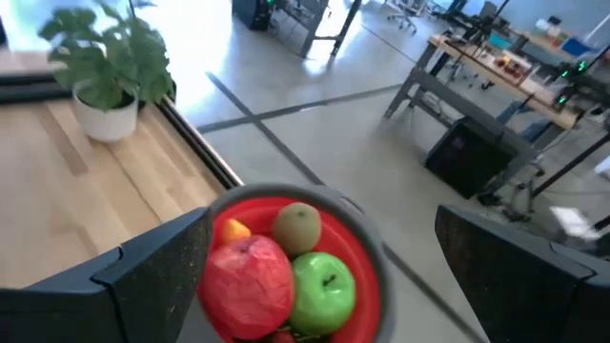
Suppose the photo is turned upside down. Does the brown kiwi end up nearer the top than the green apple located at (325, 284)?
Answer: No
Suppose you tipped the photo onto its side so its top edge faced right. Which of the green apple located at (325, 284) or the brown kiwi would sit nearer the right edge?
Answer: The brown kiwi
